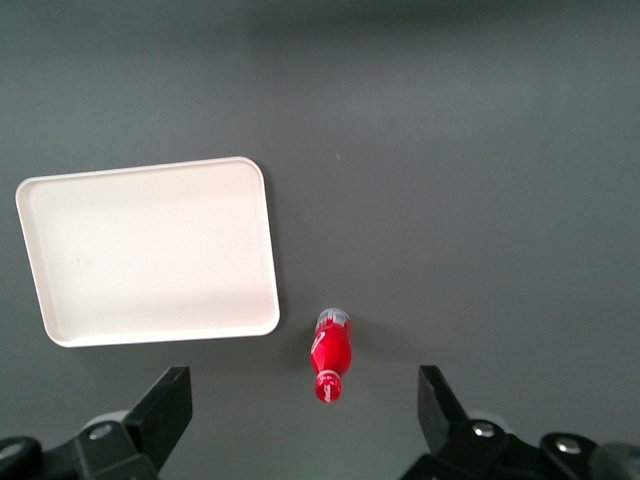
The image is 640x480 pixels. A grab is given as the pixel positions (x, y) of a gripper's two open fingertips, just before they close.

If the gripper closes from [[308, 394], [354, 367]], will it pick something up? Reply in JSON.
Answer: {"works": true}

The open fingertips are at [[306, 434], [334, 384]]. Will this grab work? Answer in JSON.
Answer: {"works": false, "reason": "finger_hits_object"}

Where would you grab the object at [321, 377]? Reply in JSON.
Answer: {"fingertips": [[307, 369], [351, 372]]}

